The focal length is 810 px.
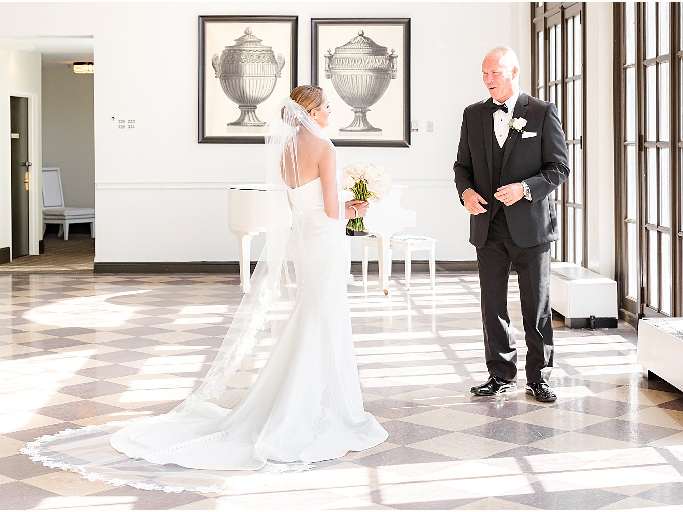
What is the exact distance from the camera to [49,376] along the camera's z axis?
15.4 ft

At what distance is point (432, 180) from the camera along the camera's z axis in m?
9.33

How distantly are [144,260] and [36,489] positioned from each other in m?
6.66

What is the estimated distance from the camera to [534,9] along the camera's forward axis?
878 centimetres

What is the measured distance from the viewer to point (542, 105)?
397cm

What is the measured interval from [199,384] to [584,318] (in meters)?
3.03

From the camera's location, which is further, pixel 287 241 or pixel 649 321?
pixel 649 321

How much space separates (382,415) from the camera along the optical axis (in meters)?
3.91

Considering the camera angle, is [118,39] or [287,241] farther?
[118,39]

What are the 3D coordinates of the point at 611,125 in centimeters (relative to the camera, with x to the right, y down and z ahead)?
(215, -104, 642)

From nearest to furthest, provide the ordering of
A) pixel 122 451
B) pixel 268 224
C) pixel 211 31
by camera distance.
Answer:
pixel 122 451, pixel 268 224, pixel 211 31

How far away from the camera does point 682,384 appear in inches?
157

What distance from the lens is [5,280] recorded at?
8.81 meters

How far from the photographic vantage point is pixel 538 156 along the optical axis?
3986mm

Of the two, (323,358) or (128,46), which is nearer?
(323,358)

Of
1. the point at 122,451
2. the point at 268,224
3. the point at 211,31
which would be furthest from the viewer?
the point at 211,31

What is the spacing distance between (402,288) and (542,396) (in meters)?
4.13

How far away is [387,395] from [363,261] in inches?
149

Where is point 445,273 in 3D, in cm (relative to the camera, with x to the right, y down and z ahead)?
(121, 20, 941)

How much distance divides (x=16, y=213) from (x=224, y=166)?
3.36 meters

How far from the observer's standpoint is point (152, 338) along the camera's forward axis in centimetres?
576

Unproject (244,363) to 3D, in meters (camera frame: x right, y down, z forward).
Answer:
(-0.45, 0.49, 3.72)

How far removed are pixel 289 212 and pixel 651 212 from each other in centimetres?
323
